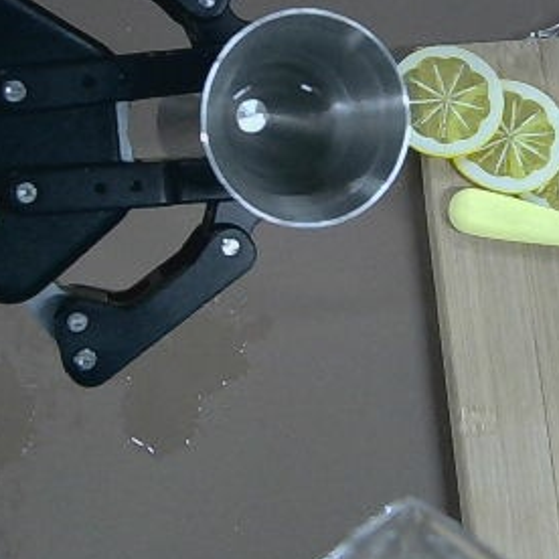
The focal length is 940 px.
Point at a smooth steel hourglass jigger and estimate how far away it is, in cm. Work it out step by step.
Location: (308, 118)
Edges: (304, 9), (304, 227)
Size in pixels = 227 - 9 = 218 px
Actual size ≈ 5.2 cm
Distance from the camera = focal length · actual size / size in pixels = 940 · 5.2 / 218 = 22.4 cm
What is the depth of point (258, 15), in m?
0.493
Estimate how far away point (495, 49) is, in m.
0.475
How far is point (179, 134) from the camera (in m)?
0.249
